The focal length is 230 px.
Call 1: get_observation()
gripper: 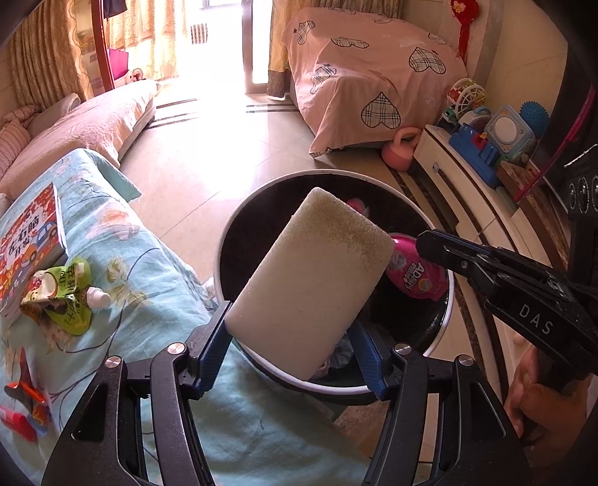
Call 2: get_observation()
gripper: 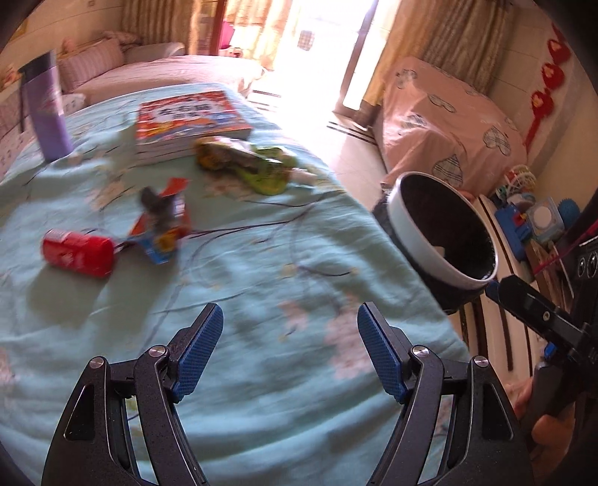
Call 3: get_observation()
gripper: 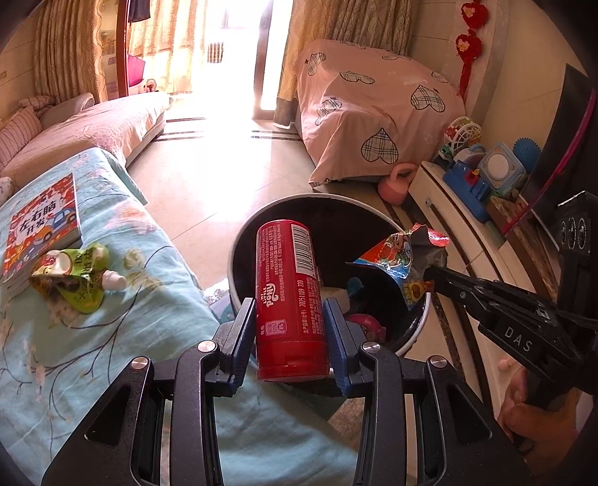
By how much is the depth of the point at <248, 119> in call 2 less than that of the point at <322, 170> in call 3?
68.9 centimetres
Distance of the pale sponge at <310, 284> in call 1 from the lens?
9.4 centimetres
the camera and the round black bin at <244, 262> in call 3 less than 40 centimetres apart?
yep
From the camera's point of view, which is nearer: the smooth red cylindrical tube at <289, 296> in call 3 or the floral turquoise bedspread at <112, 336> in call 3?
the smooth red cylindrical tube
